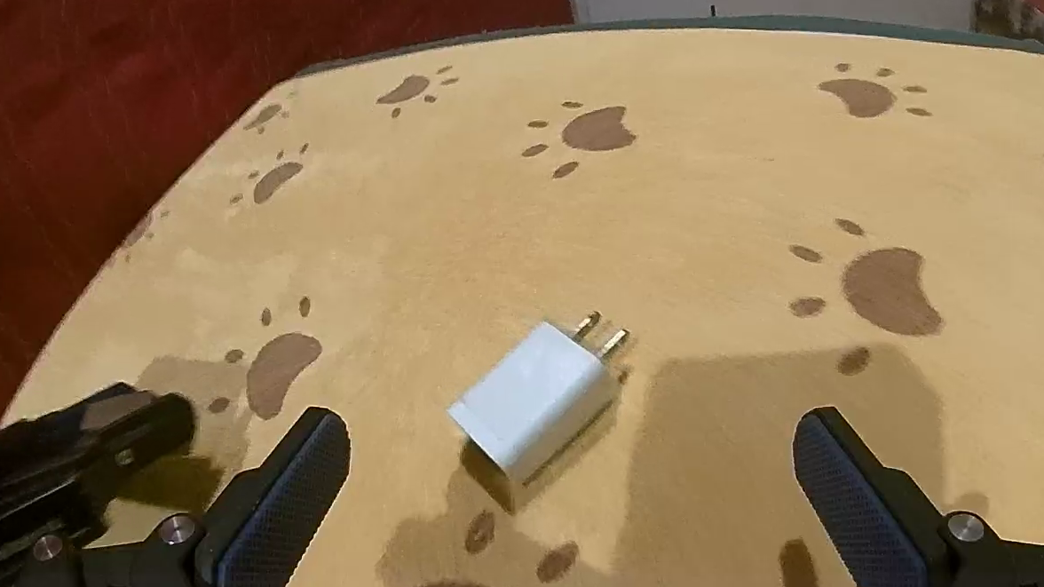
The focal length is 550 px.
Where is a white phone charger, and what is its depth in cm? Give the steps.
Location: (549, 384)
Edges: (514, 348), (586, 425)
Size in the image = sqrt((586 - 514)^2 + (425 - 348)^2) = 105 px
Real size: about 3.2 cm
Depth = focal length * real size / size in the image = 550 * 3.2 / 105 = 16.8 cm
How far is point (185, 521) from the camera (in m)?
0.063
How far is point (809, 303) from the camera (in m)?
0.179
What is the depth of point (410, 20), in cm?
76.1
